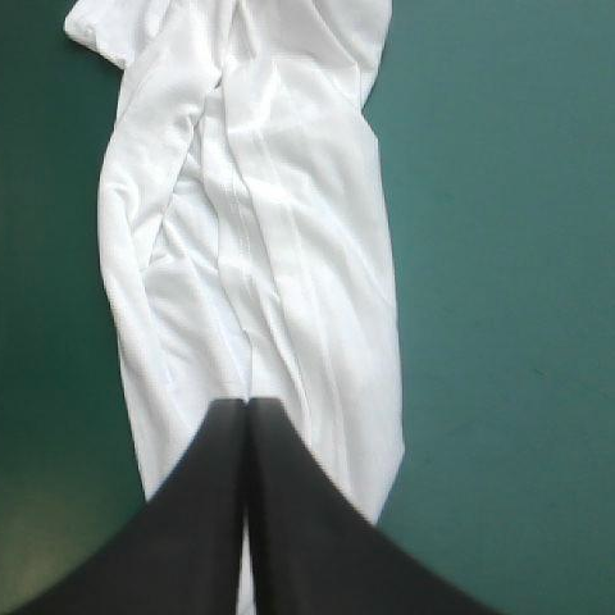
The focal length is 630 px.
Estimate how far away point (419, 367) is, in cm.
36.2
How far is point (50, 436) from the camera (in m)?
0.372
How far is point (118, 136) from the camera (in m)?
0.424
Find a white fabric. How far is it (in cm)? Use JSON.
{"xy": [245, 233], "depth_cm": 39.4}
